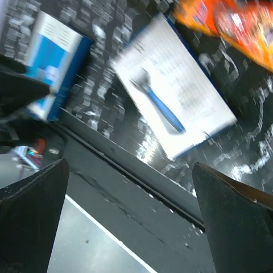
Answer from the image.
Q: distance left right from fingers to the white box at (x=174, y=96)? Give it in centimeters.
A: Close to 6.7 cm right.
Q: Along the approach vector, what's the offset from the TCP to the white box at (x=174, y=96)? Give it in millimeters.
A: I'd say 180 mm.
